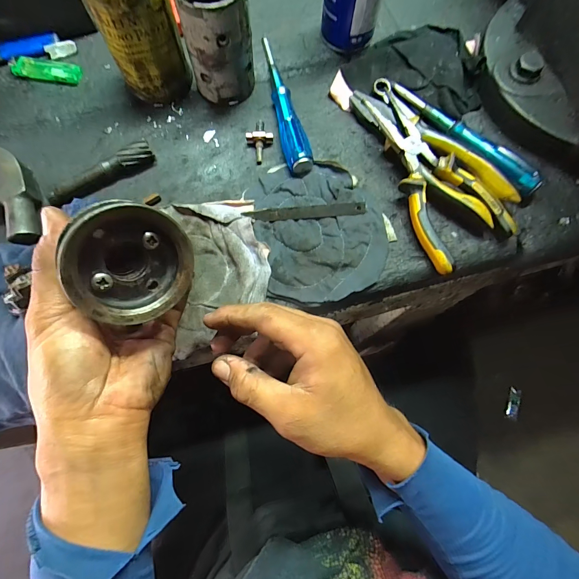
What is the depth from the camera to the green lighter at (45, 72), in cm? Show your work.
Edges: (9, 65), (82, 76)
Real span across the line of sight ~ 8.6 cm
Apparent span = sqrt((82 - 9)**2 + (76 - 65)**2) = 74 px
Focal length ~ 320 px
Distance from the camera = focal length * real span / apparent span = 320 * 8.6 / 74 = 37.2 cm
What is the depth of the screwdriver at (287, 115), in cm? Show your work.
Edges: (264, 37), (304, 175)
Real span across the line of sight ~ 16.2 cm
Apparent span = sqrt((304 - 264)**2 + (175 - 37)**2) = 144 px
Distance from the camera = focal length * real span / apparent span = 320 * 16.2 / 144 = 36.0 cm
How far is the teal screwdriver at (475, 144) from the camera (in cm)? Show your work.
Edges: (393, 81), (533, 193)
Real span across the line of sight ~ 18.8 cm
Apparent span = sqrt((533 - 393)**2 + (193 - 81)**2) = 179 px
Distance from the camera = focal length * real span / apparent span = 320 * 18.8 / 179 = 33.6 cm
